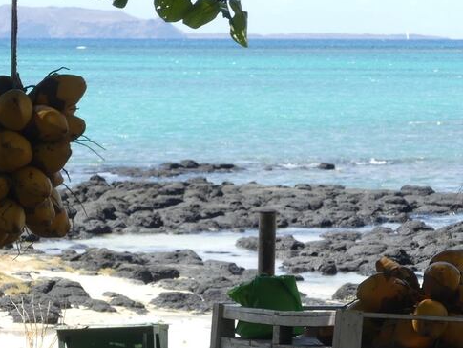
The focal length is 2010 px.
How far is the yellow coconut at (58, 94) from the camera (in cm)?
760.5
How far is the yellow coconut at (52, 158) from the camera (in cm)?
747.2
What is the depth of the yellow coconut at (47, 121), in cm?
744.0
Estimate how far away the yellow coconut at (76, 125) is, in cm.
765.4
